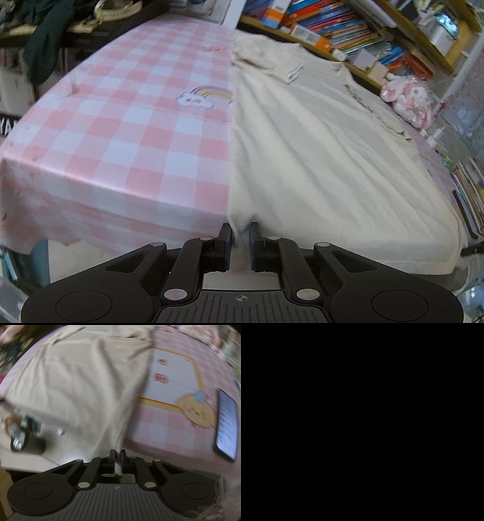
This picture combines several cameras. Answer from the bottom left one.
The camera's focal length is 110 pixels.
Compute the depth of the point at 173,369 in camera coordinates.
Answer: 219 millimetres
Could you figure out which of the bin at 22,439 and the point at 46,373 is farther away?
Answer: The bin at 22,439
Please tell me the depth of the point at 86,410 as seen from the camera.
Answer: 192 millimetres
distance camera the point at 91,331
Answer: 335 millimetres
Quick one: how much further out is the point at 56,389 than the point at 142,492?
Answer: 170 millimetres
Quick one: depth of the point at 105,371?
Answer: 218 millimetres
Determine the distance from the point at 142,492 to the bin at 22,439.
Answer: 995 millimetres
